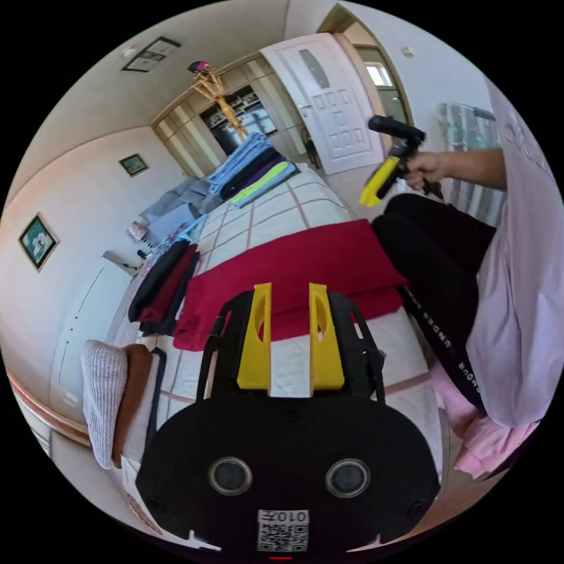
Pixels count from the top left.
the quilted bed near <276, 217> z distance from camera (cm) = 53
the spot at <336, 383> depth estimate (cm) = 6
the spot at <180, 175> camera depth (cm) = 282
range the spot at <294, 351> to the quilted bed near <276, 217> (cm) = 45
